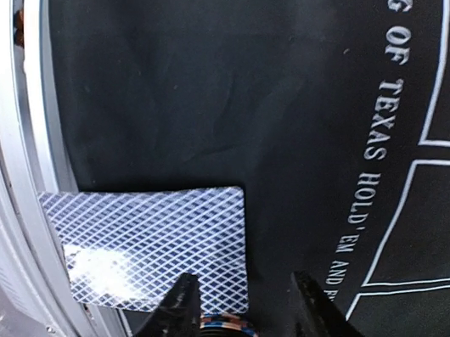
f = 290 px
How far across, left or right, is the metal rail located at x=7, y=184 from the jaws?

139 mm to the left

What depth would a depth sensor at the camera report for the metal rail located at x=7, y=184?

129 mm

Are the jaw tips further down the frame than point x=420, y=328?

no

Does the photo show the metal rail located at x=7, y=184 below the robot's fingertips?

no

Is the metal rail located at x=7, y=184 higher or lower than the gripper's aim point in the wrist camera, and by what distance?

6 mm up

